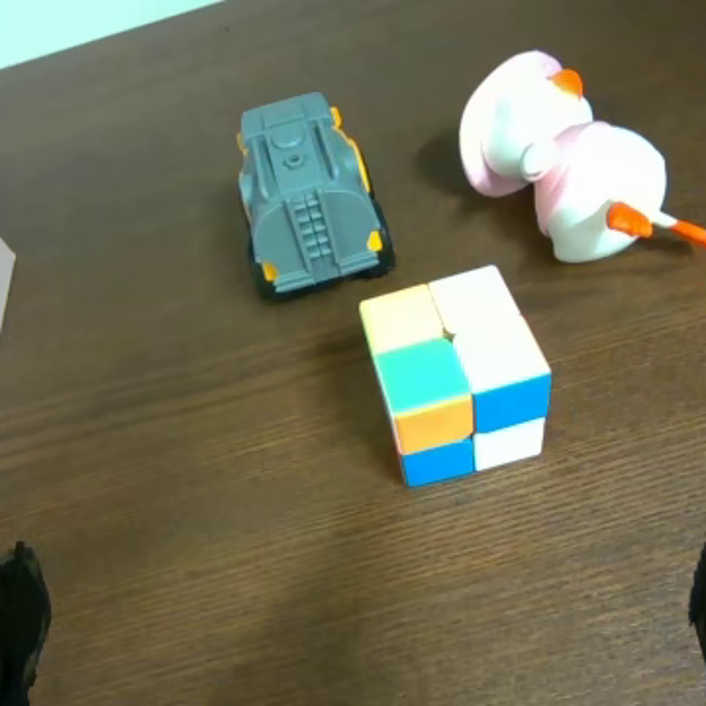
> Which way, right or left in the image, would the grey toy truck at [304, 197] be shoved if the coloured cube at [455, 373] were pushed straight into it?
left
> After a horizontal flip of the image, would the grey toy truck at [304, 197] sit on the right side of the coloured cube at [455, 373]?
yes
